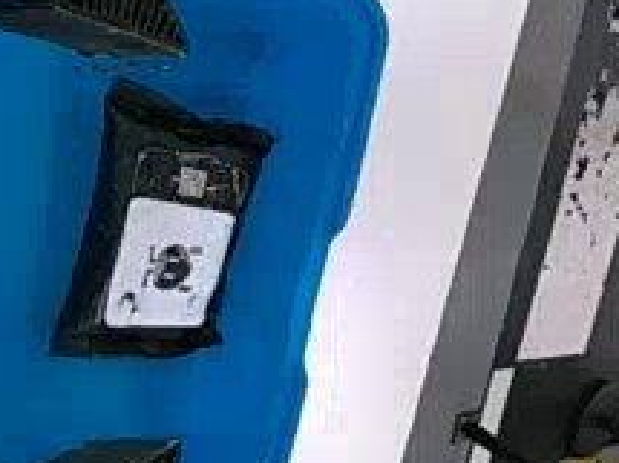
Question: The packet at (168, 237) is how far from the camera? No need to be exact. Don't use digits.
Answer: thirty-three centimetres

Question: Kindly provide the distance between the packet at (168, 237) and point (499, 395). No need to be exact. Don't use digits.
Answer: one hundred seventy-seven centimetres

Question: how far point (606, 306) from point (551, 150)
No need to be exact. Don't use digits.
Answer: seventy-four centimetres

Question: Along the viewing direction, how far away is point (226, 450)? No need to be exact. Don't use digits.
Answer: thirty-seven centimetres

